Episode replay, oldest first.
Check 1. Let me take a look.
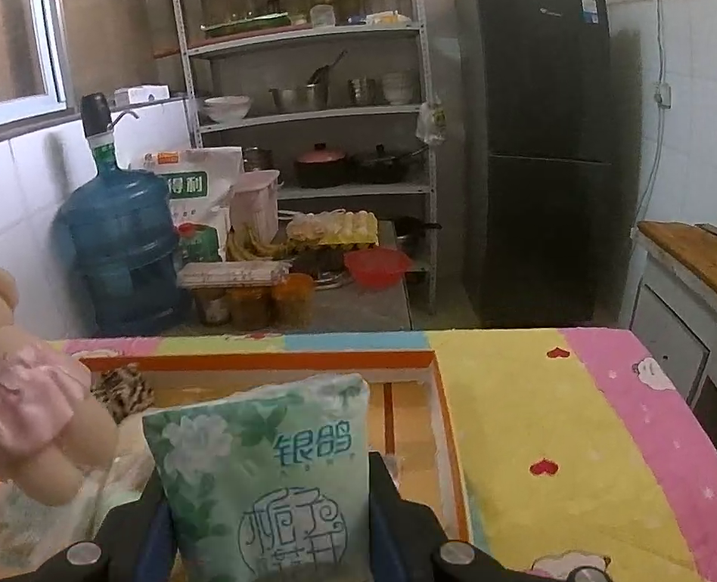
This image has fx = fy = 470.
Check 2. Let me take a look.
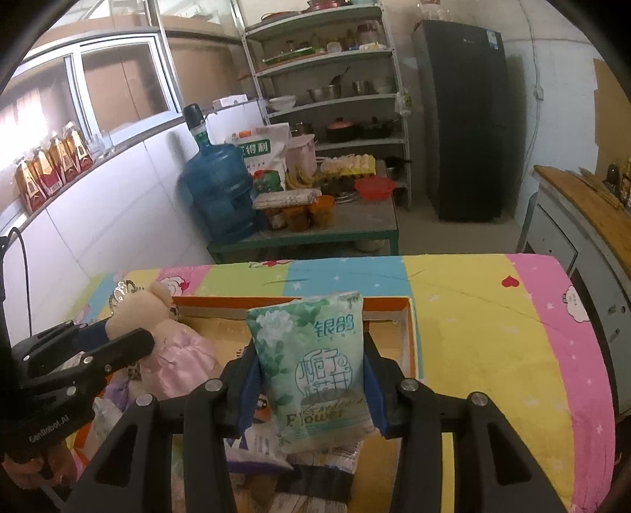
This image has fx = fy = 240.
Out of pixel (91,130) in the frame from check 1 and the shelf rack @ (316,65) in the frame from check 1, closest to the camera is pixel (91,130) in the frame from check 1.
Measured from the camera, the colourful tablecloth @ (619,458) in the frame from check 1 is twenty-six centimetres away.
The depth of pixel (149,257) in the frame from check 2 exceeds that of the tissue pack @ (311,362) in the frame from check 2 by sixty centimetres.
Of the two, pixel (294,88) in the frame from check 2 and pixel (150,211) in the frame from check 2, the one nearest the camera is pixel (150,211) in the frame from check 2.
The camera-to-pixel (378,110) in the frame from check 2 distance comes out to one hundred fifty-three centimetres.
